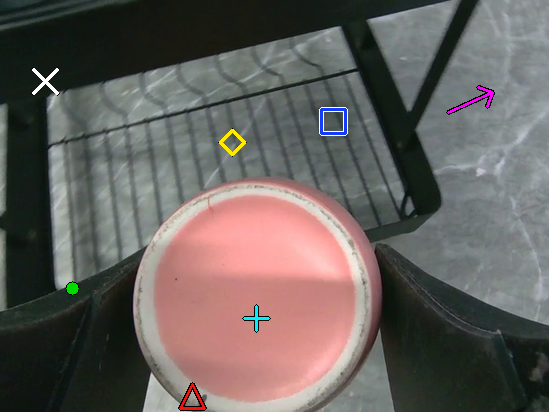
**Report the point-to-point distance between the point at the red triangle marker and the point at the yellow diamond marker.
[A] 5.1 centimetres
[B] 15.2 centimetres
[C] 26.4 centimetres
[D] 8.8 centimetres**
[C]

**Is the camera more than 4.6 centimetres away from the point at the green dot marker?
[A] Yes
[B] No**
[A]

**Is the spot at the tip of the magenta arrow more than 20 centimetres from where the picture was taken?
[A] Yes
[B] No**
[A]

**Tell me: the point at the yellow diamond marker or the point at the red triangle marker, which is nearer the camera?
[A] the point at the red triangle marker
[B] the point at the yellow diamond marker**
[A]

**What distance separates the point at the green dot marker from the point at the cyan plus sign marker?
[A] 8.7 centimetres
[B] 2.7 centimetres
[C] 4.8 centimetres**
[C]

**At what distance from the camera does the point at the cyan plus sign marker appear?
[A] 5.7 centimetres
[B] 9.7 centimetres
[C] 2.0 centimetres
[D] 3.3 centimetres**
[B]

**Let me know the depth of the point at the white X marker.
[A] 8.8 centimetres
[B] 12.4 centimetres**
[A]

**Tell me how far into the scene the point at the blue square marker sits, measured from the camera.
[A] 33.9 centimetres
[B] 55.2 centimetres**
[A]

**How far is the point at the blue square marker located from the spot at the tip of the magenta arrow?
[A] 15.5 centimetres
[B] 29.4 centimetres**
[A]

